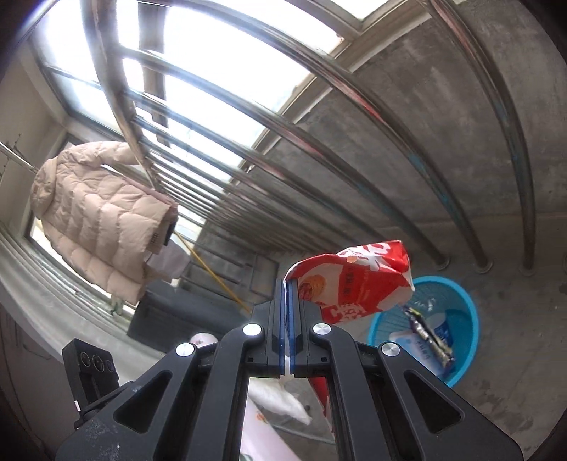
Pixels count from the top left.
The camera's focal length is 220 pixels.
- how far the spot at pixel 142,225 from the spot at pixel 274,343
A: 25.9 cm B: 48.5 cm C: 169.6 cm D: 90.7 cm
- D: 90.7 cm
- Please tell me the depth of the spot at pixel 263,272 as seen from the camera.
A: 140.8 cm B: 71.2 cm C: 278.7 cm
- A: 140.8 cm
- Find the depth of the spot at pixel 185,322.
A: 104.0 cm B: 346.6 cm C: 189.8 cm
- A: 104.0 cm
